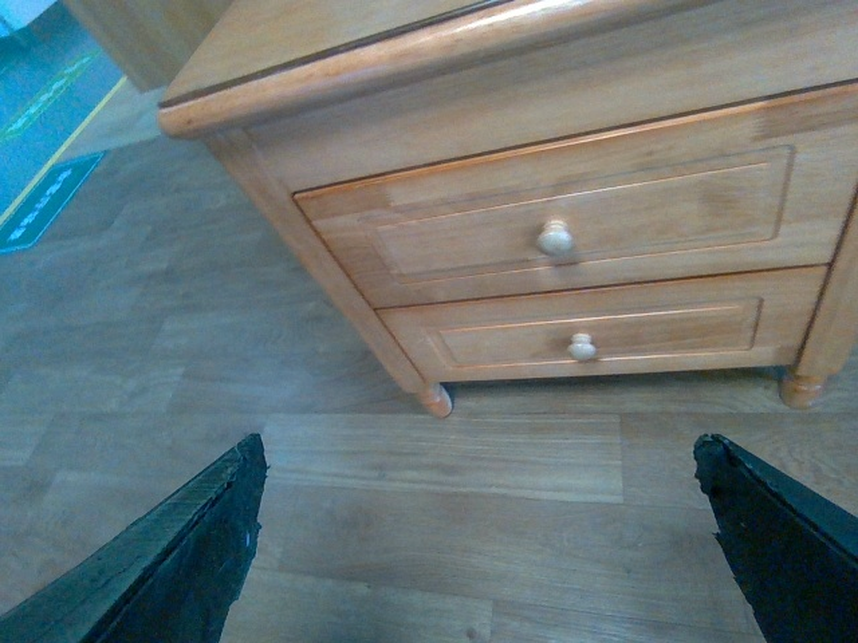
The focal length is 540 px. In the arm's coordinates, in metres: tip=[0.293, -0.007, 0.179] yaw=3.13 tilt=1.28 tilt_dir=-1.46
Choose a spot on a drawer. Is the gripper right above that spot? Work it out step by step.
Drawer: at (563, 221)
Where the gripper would land: below the image
Error right in the image ≈ 0.030 m
Error up in the image ≈ 0.268 m
Image right, in the arm's axes = (cos(yaw), sin(yaw)) = (cos(3.13), sin(3.13)) = (-1.000, 0.012)
Image up, in the arm's axes = (-sin(yaw), cos(yaw)) = (-0.012, -1.000)
Move = error right × image right + error up × image up = 0.030 × (-1.000, 0.012) + 0.268 × (-0.012, -1.000) = (-0.033, -0.268) m
Target = tip + move = (0.293, -0.007) + (-0.033, -0.268) = (0.260, -0.275) m
Length of the move = √((-0.033)² + (-0.268)²) = 0.270 m
Lined up (within 0.02 m)? 0.270 ≥ 0.02, so no
